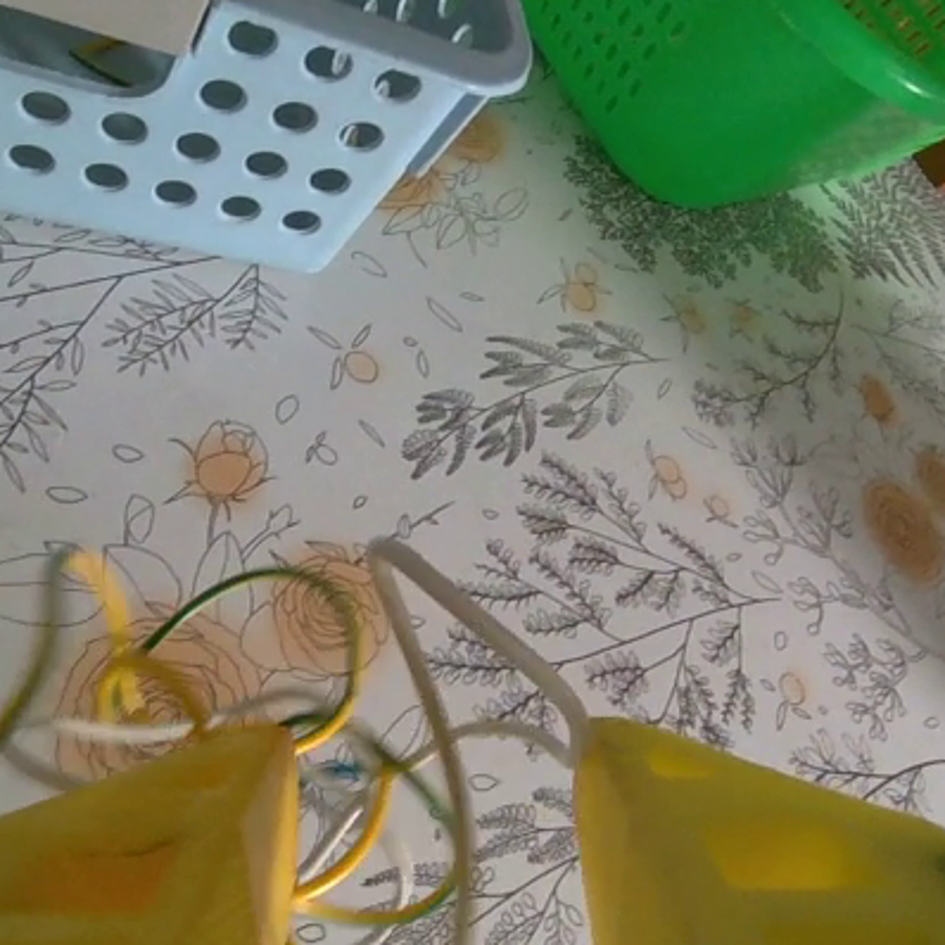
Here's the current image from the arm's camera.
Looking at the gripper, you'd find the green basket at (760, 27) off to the right in this shot.
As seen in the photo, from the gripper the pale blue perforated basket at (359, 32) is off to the left.
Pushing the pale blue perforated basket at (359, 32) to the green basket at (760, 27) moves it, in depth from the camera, farther
